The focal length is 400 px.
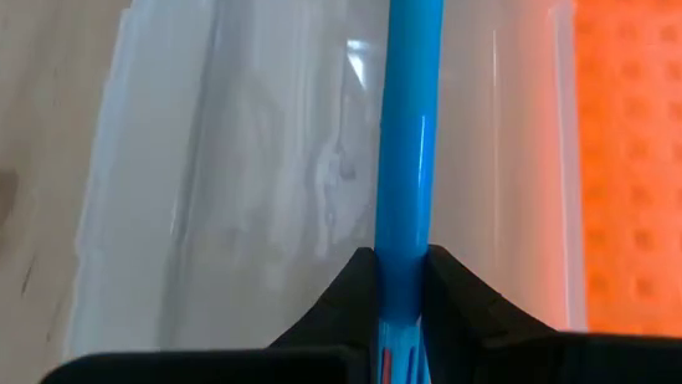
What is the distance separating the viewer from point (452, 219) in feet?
0.467

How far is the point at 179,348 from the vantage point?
0.454ft

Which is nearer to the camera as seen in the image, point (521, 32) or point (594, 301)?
point (594, 301)

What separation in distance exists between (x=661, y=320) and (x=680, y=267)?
2.1 cm

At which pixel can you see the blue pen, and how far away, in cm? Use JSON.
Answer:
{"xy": [401, 155], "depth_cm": 9.2}

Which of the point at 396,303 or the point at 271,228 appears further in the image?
the point at 271,228

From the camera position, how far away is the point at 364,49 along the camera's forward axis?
15.7 centimetres

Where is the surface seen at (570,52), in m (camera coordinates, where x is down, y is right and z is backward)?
(-0.056, 0.092, -0.156)

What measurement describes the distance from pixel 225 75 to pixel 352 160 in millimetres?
59

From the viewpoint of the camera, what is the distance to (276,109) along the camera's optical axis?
0.152m

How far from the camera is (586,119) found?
5.90 inches

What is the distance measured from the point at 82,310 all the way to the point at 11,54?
10.2 cm

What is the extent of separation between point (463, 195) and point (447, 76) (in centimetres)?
4.8

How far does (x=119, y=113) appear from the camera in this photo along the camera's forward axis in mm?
152

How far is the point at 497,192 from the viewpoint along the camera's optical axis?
14.4cm

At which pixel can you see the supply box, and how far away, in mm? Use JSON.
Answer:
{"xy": [262, 168], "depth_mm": 148}

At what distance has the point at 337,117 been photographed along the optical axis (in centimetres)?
15.2

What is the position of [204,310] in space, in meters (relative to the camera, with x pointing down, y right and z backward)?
(0.040, -0.046, -0.137)
